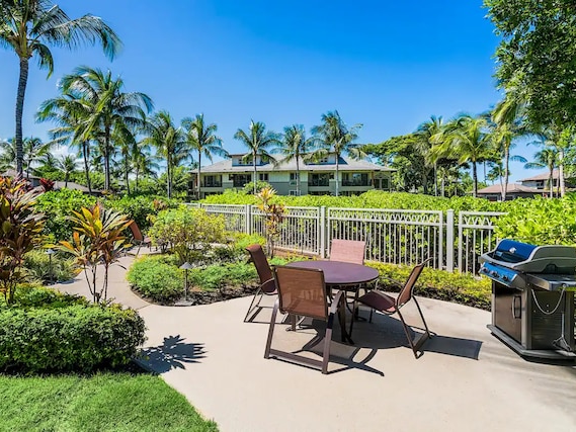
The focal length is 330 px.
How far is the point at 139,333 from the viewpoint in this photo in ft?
11.1

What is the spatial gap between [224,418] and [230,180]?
41315 mm

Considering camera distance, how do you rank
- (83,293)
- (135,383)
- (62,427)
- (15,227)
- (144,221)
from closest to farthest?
(62,427) < (135,383) < (15,227) < (83,293) < (144,221)

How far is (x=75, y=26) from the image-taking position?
12.8 m

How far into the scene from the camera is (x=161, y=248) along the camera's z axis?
941cm

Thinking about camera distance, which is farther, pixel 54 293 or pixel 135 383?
pixel 54 293

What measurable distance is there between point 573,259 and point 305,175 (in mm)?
38084

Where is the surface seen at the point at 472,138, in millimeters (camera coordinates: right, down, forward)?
(15498, -6569, 27876)

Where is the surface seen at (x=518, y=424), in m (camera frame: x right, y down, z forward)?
(1.72, 1.55, 2.47)

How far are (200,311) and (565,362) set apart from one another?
14.9 feet

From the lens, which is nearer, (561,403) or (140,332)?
(561,403)

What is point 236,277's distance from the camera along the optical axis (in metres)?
6.34

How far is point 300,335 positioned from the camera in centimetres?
416

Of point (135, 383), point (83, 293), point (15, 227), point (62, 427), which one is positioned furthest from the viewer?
point (83, 293)

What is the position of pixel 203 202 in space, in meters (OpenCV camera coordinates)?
(-3.69, -0.59, 14.56)

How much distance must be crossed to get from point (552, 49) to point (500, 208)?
2626mm

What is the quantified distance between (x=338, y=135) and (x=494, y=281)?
3559 cm

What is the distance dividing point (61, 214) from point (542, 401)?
11.1 metres

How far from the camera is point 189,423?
7.98 feet

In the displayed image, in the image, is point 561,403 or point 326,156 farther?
point 326,156

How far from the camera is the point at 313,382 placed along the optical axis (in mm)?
3052

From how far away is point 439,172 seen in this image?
5212 centimetres

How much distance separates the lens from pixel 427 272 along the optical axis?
6.11 metres
